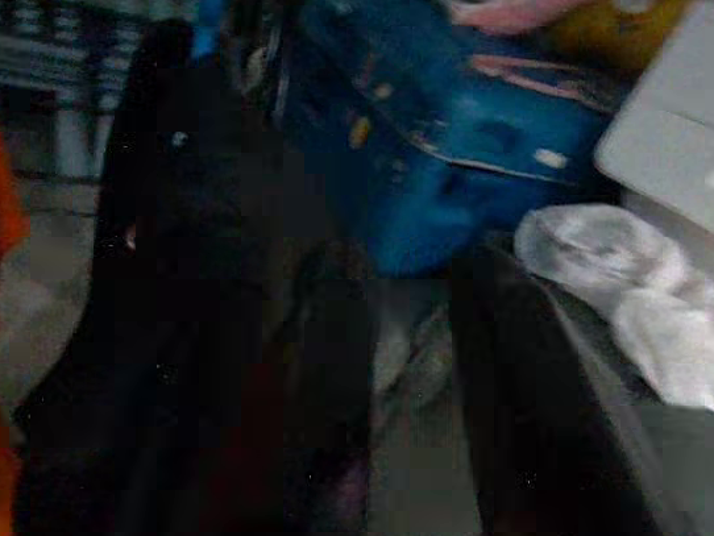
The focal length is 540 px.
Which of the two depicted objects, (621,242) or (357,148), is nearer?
(621,242)

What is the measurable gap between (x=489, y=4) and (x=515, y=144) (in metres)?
0.257

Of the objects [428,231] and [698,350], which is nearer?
[698,350]

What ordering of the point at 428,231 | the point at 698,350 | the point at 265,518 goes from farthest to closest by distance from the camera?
the point at 428,231 → the point at 698,350 → the point at 265,518

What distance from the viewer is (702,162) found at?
0.505 meters

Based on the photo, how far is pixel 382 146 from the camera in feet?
2.066

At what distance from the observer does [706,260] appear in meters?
0.513

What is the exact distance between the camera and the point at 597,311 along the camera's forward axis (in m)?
0.492

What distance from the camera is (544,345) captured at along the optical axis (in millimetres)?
67

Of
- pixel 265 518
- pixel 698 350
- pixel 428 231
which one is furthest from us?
pixel 428 231

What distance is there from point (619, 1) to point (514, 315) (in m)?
0.804

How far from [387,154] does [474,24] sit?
0.246m

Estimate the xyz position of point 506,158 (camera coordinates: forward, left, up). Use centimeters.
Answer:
(57.1, -16.1, 11.8)

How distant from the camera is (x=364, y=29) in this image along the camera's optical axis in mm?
654

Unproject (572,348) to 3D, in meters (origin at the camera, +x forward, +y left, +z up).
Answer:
(0.066, -0.027, -0.010)

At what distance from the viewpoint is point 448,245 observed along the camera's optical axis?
0.649 m

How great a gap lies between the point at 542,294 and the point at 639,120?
1.869 feet

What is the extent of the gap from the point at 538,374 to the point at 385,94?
592 millimetres

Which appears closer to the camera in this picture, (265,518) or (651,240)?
(265,518)

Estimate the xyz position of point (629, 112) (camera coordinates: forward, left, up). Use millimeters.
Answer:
(558, -290, 165)

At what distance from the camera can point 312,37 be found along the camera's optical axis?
754mm

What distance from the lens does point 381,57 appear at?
622 mm

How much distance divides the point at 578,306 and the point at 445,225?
0.182 meters
